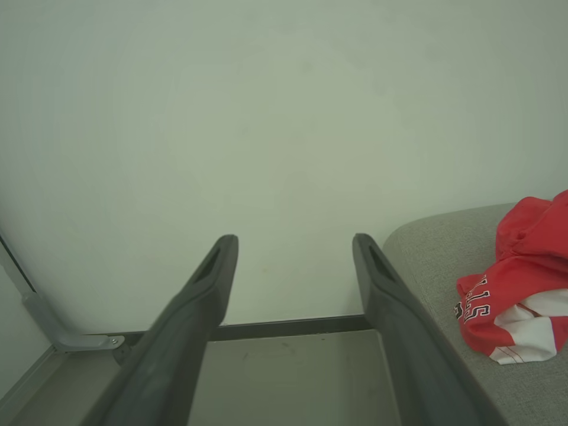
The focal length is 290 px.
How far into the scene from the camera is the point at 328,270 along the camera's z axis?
649mm

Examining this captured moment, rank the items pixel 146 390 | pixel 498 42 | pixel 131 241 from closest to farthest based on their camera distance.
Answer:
pixel 146 390 → pixel 498 42 → pixel 131 241

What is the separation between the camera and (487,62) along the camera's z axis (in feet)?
1.462

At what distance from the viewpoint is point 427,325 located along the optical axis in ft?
0.219

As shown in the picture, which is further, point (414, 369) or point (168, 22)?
point (168, 22)

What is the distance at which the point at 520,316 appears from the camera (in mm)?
218

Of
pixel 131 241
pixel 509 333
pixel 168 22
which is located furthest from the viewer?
pixel 131 241

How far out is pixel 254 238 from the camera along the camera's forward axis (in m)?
0.643

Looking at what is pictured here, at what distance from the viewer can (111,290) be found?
30.19 inches

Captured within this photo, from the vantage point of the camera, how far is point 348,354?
2.124ft

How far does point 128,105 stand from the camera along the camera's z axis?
57.2cm

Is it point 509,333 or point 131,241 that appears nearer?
point 509,333

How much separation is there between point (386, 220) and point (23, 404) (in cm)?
98.6

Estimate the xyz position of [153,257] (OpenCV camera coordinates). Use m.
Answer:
(-0.307, 0.105, 0.705)

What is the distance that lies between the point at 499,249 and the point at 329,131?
1.149 ft

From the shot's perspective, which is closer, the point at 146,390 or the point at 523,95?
the point at 146,390

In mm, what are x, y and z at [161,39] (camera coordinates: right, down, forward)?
(-203, -291, 518)

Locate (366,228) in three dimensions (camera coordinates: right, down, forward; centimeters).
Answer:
(17.2, 3.0, 58.8)

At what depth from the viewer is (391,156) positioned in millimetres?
528

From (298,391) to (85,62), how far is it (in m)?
0.759

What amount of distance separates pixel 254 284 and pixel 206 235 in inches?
6.38

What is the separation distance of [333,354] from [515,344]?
0.510 m

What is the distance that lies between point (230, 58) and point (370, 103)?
0.249 meters
